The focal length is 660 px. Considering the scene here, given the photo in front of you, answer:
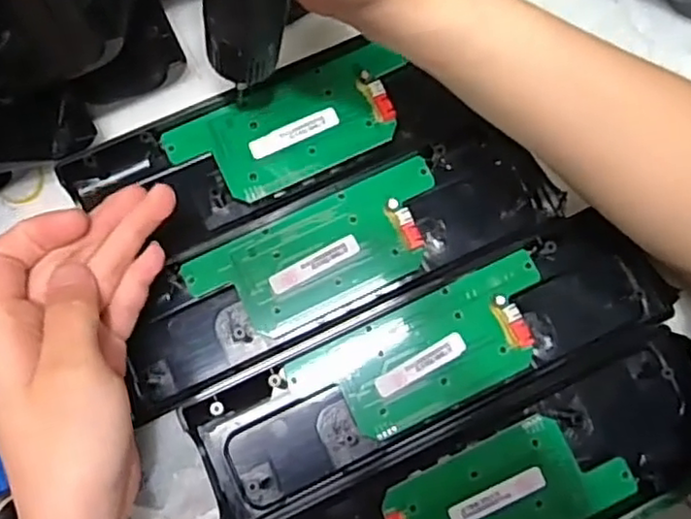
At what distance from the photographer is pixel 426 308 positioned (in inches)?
13.32

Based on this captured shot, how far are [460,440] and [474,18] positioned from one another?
7.82 inches

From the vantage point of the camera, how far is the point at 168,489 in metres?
0.325

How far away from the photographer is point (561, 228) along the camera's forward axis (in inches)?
13.85

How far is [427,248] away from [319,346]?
0.260 feet

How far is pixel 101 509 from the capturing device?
0.794ft

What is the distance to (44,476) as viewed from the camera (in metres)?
0.235

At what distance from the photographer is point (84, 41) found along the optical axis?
0.327 metres

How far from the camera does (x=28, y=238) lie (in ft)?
0.895

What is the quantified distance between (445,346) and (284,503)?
111 mm

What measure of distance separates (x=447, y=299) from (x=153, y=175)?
169 mm

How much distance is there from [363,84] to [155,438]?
0.213 metres

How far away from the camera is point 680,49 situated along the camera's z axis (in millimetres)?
374

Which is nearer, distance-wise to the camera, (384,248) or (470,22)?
(470,22)

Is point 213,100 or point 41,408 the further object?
point 213,100

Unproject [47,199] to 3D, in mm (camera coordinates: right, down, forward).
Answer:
(-160, -32, 352)

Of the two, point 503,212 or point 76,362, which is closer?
point 76,362

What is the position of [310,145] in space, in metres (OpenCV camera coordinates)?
(-0.019, -0.061, 0.351)

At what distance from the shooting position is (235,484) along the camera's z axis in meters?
0.320

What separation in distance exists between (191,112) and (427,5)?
0.165 metres

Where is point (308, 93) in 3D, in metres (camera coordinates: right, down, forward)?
(-0.020, -0.090, 0.357)
